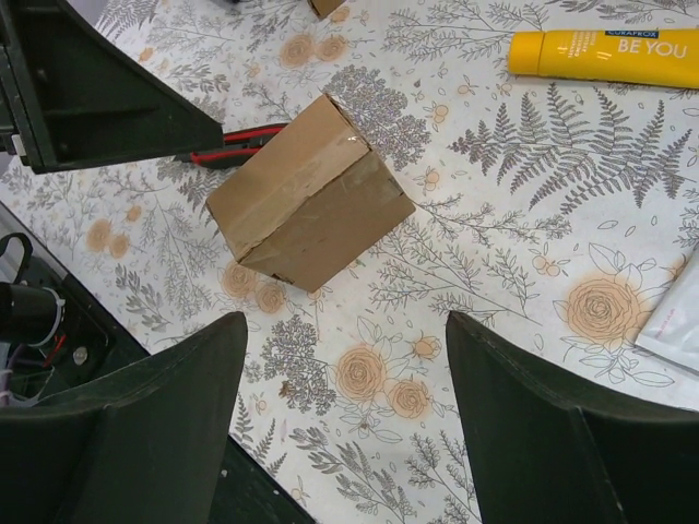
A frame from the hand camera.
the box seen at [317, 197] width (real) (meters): 0.106
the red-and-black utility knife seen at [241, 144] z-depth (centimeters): 41.4
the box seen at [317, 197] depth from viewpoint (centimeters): 26.0
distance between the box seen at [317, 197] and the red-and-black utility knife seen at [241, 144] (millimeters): 191
